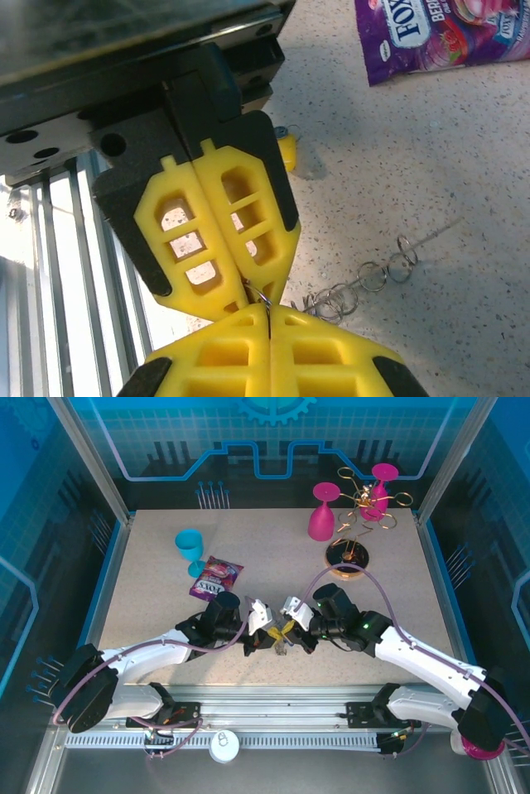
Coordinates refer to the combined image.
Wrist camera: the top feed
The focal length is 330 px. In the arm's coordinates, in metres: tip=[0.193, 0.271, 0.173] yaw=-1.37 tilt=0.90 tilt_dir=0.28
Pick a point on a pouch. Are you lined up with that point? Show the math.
Pouch: at (447, 33)
Where the gripper would land if lowered straight down: (293, 340)
Offset right in the image ≈ 0.157 m
Offset up in the image ≈ 0.262 m
Image right, in the arm's axes = (cos(yaw), sin(yaw)) = (cos(-1.37), sin(-1.37)) = (0.199, -0.980)
Image up, in the arm's axes = (-sin(yaw), cos(yaw)) = (0.980, 0.199)
Move = offset right × image right + offset up × image up = 0.157 × (0.199, -0.980) + 0.262 × (0.980, 0.199) = (0.288, -0.102) m
New position = tip + move = (0.193, 0.271) + (0.288, -0.102) = (0.481, 0.169) m
Length of the move = √(0.288² + (-0.102)²) = 0.306 m
Lined up (within 0.02 m)? 0.306 ≥ 0.02, so no
